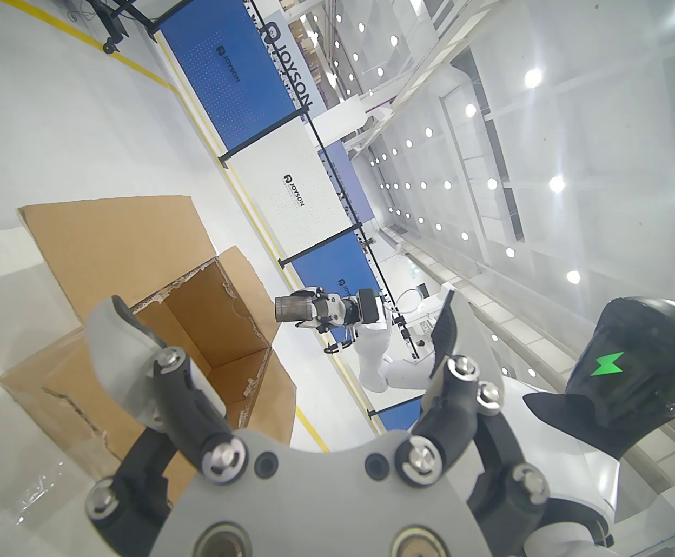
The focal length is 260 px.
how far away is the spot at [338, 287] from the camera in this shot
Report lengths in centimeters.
I'd estimate 344.3 centimeters.

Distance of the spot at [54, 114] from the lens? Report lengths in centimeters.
About 105.7 centimeters.

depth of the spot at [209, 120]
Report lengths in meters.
2.724 meters from the camera.

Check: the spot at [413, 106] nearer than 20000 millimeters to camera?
yes

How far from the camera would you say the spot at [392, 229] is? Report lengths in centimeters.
Roughly 871.1 centimeters.

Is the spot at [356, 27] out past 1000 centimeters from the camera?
no

